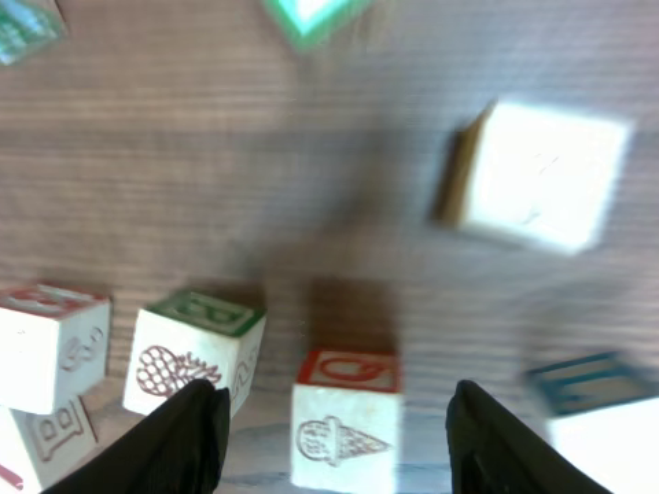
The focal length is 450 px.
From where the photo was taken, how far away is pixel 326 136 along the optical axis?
0.145m

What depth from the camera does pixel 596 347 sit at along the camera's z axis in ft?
0.460

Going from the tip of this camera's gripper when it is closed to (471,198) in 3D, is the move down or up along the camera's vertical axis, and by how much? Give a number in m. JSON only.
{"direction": "up", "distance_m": 0.046}

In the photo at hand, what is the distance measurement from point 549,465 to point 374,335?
9.0cm

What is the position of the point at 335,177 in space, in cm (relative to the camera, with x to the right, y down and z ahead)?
(0.2, -2.3, 14.6)

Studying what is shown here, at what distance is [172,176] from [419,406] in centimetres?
11.6

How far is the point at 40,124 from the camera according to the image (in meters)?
0.159

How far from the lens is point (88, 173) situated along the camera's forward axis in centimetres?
15.8

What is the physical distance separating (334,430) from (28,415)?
4.04 inches

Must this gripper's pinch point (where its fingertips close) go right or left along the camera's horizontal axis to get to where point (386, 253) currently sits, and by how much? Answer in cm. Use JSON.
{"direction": "right", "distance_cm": 2.1}

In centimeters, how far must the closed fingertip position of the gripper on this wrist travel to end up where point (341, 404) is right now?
2.8

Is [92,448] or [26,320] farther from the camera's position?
[92,448]

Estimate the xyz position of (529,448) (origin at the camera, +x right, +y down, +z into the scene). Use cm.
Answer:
(2.9, 2.9, 6.5)

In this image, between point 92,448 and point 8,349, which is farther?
point 92,448

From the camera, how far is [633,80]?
0.131m

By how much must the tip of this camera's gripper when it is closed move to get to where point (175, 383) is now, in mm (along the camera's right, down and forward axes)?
(-43, 6, 33)

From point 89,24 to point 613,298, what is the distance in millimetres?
195

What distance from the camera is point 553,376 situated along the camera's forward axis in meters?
0.135

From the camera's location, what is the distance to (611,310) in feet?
0.455

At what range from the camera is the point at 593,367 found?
13.4 centimetres

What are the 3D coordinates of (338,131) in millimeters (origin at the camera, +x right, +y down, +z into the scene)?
(3, -38, 145)

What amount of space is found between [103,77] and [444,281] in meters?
0.136

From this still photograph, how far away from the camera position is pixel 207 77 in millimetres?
149

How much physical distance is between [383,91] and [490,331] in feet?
0.276
